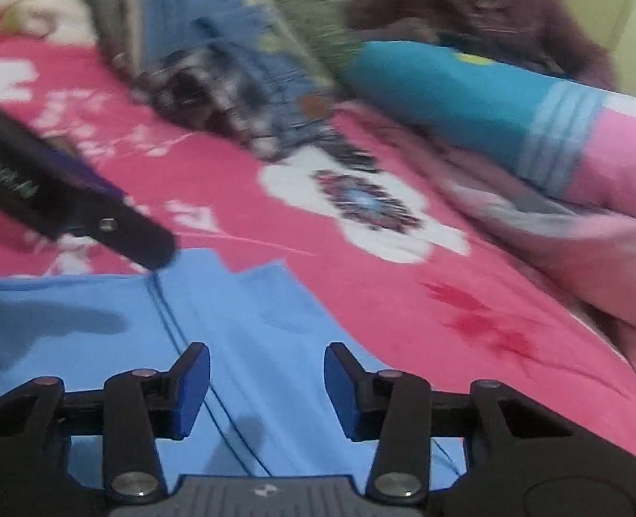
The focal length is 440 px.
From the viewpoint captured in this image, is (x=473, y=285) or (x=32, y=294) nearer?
(x=32, y=294)

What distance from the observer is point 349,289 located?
36.1 centimetres

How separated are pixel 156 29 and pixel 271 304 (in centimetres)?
41.9

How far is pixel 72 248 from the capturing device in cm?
24.8

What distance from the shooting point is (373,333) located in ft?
1.065

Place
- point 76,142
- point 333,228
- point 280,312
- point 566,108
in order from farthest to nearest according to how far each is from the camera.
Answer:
point 566,108, point 333,228, point 76,142, point 280,312

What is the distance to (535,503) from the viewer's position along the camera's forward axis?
0.051 metres

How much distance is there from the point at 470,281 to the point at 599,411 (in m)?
0.205

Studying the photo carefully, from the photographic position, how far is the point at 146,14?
48.1 cm

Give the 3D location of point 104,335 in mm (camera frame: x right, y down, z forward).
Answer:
(-110, 41, 212)

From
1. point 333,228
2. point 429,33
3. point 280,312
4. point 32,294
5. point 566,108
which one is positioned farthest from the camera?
point 429,33

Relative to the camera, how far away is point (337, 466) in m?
0.209

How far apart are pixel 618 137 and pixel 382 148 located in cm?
37.0

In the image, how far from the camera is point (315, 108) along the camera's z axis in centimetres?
59.8

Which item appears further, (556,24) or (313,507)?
(556,24)

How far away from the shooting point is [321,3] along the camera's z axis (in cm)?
89.7

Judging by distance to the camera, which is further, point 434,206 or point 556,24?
point 556,24

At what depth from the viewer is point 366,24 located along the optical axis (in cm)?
89.0

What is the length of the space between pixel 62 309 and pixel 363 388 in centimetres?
18.3

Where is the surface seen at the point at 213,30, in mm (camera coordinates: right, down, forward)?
(-134, -308, 535)

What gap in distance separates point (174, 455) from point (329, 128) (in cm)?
53.7

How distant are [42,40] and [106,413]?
612 millimetres

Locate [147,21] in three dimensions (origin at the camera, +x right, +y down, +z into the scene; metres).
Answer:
(-0.208, -0.302, 0.481)
